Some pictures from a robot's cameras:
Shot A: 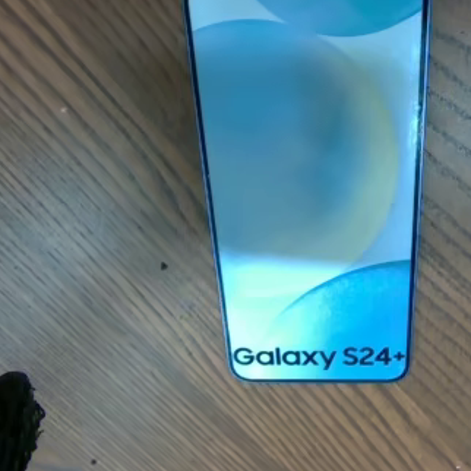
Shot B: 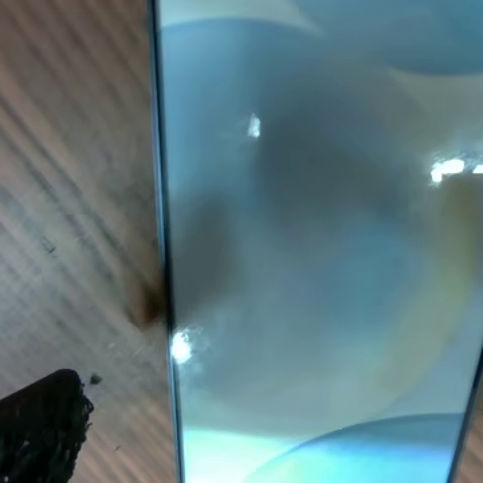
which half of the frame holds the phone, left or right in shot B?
right
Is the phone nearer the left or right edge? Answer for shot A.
right
